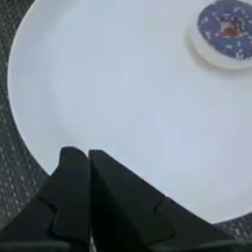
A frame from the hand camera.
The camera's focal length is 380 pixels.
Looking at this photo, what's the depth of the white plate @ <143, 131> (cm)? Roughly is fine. 25 centimeters or so.
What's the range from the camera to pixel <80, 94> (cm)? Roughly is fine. About 26 centimeters from the camera.
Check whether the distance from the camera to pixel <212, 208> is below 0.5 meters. Yes.
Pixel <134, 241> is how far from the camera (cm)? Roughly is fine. I'd estimate 7 centimeters.
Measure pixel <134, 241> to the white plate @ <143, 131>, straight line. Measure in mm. approx 184 millimeters
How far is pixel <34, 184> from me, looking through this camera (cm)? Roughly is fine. It's 24 centimeters away.
